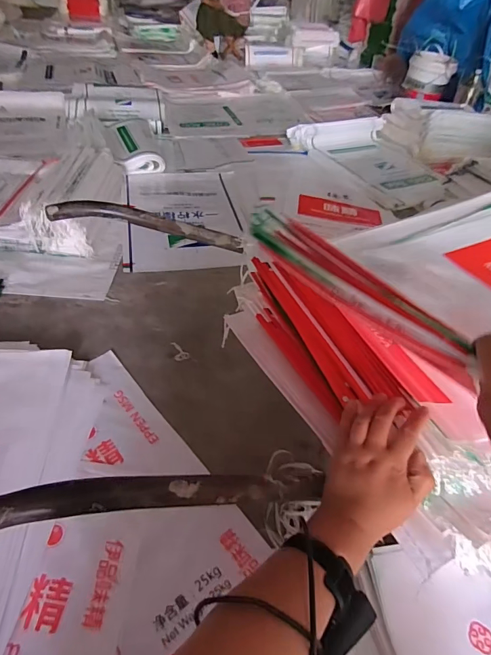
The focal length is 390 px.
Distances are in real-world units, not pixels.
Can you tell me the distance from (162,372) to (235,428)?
0.852ft

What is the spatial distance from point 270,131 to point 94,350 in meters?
2.125

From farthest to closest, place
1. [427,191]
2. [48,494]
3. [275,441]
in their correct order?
[427,191] → [275,441] → [48,494]

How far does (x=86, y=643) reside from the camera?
2.114 ft

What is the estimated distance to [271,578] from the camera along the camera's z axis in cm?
38.1

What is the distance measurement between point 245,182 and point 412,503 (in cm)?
169.8

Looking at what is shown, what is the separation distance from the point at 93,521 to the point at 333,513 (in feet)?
1.774

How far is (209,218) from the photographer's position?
1.694 meters

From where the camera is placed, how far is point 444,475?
46.0 centimetres

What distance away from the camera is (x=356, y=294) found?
0.473 m

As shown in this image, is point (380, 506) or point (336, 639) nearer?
point (336, 639)

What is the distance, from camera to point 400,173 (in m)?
2.122

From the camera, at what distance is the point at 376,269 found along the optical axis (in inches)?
29.75

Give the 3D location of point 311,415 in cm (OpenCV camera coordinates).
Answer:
(9.6, 13.0, 59.3)

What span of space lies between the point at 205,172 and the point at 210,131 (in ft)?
2.227

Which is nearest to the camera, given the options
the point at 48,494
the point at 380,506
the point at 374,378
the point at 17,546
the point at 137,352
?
the point at 48,494

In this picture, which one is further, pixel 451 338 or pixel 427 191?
pixel 427 191

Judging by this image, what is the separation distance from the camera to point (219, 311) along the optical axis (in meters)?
1.233

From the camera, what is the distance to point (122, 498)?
38.4cm

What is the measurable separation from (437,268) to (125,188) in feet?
4.620

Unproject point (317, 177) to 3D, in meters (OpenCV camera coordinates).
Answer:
(0.354, -0.740, 1.952)

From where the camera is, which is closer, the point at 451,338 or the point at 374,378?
the point at 451,338

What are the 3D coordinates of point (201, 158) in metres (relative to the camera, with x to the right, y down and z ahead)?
(-0.240, -0.912, 2.101)
